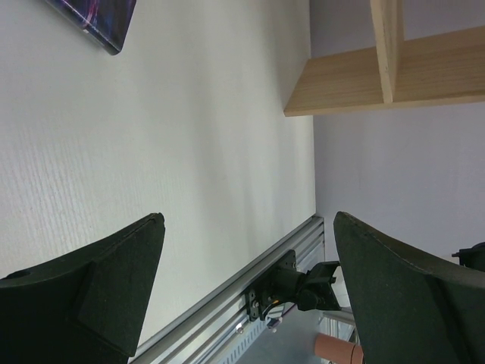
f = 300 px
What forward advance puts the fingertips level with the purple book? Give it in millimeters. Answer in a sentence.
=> Projected onto the approach axis, the distance from the fingertips to the purple book comes to 209 mm.
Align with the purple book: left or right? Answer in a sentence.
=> To line up with the purple book, the gripper must shift left.
